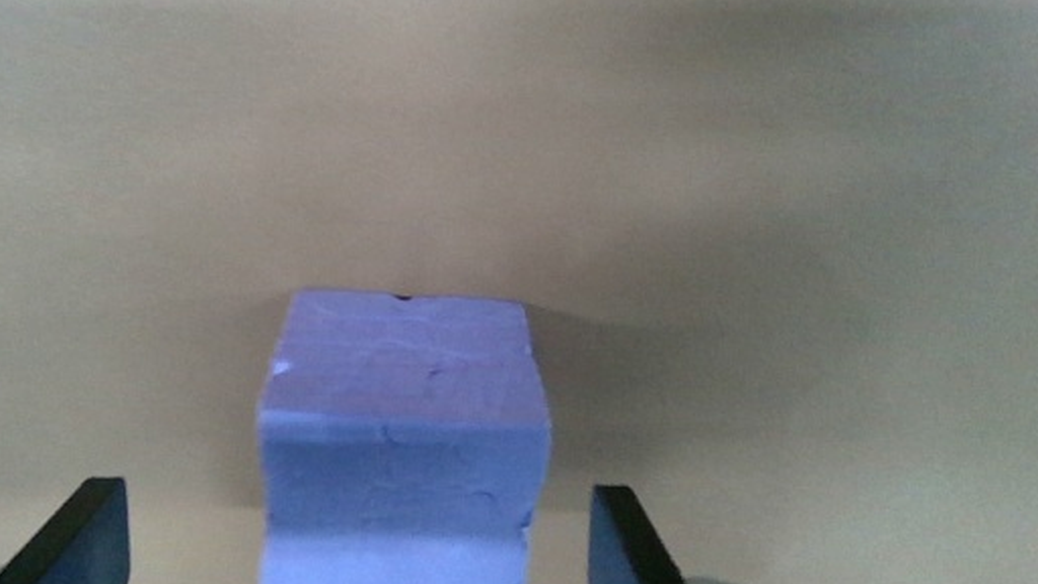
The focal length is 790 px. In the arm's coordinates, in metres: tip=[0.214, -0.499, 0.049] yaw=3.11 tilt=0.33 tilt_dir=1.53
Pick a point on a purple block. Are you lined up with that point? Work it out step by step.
Purple block: at (404, 424)
Spot straight below the gripper: (360, 524)
Offset right in the picture ≈ 0.009 m
Offset up in the picture ≈ 0.025 m
Picture right, in the arm's axes = (cos(yaw), sin(yaw)) = (cos(3.11), sin(3.11)) = (-1.000, 0.032)
Picture up, in the arm's axes = (-sin(yaw), cos(yaw)) = (-0.032, -1.000)
Move = offset right · picture right + offset up · picture up = 0.009 · (-1.000, 0.032) + 0.025 · (-0.032, -1.000) = (-0.010, -0.025) m
Target = tip + move = (0.214, -0.499) + (-0.010, -0.025) = (0.204, -0.524) m
Distance to move = √((-0.010)² + (-0.025)²) = 0.027 m
Lined up (within 0.02 m)? 0.027 ≥ 0.02, so no
